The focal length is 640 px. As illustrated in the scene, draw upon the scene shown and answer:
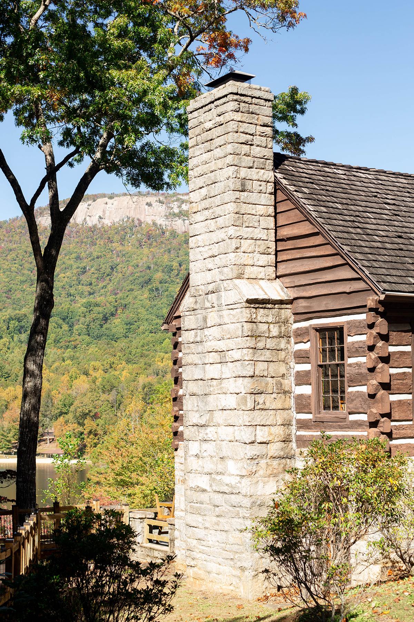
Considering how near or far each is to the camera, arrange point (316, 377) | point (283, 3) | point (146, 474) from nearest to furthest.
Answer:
1. point (316, 377)
2. point (283, 3)
3. point (146, 474)

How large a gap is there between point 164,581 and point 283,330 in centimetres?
570

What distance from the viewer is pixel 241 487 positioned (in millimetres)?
10391

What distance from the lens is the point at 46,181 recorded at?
1691cm

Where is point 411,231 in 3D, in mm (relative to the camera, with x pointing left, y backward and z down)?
(-3664, -11484, -1425)

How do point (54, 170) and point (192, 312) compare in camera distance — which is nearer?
point (192, 312)

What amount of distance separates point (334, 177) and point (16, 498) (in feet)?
32.9

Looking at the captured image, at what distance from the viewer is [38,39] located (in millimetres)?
15633

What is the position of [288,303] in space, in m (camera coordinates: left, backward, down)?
(-1.41, -11.10, -0.12)

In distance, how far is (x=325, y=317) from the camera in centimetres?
1048

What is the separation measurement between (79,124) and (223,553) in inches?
432

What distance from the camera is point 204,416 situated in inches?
448

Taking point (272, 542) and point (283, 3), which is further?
point (283, 3)

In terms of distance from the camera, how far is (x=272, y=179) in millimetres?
11570

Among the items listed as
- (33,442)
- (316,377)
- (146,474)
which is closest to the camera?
(316,377)

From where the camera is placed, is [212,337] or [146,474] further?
[146,474]

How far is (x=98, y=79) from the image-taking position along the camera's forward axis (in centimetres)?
1630

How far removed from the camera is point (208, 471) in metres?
11.2

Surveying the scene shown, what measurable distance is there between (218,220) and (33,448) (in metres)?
7.81

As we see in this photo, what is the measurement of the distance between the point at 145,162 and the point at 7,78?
13.4ft

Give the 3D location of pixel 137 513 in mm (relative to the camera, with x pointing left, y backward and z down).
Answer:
(1754, -16250, 5132)

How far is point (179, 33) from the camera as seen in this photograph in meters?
19.1

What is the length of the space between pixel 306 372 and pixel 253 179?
3.51m
